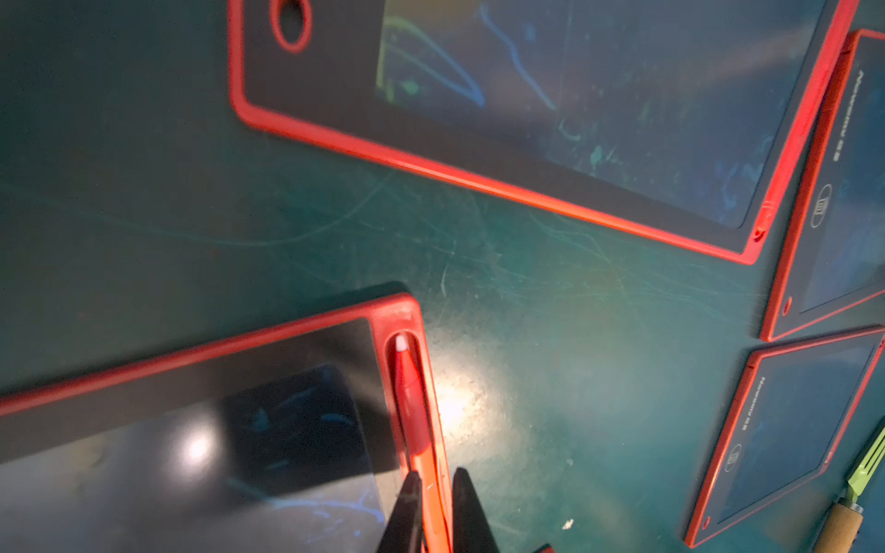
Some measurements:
how far r the fingers from the slotted stylus at (410,397)
Use cm. Reply in plain English. -> roughly 2.4 cm
